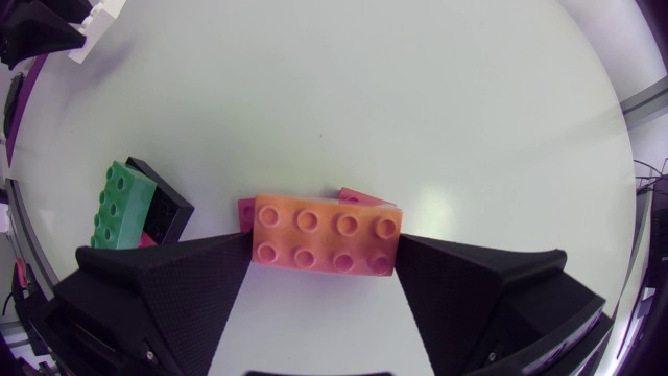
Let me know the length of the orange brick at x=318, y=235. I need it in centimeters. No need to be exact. My estimate is 6 cm.
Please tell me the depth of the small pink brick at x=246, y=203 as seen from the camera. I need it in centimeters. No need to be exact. Around 12 cm.
